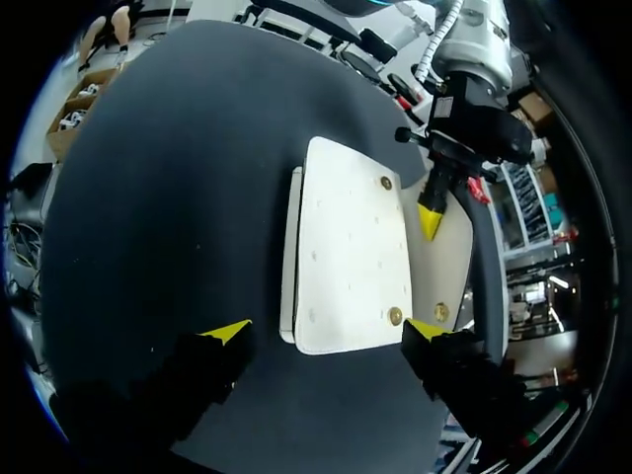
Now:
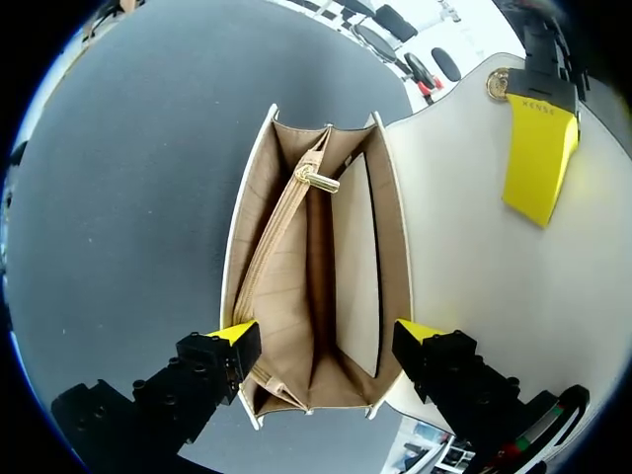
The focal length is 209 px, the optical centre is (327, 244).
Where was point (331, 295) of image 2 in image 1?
hidden
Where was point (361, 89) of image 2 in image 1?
[378, 121]
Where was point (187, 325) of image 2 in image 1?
hidden
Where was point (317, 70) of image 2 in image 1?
[347, 108]
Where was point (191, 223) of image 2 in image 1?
hidden
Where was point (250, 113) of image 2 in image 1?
hidden
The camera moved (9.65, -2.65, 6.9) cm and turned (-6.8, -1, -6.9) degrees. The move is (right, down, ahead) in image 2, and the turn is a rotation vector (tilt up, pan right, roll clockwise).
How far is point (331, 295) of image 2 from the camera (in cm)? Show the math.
Match in image 1: hidden, so can't triangulate
Estimated depth: about 18.2 cm
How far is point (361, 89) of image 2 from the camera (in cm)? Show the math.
Match in image 1: (378, 121)
Lens distortion: too large to triangulate
Estimated depth: about 30.8 cm
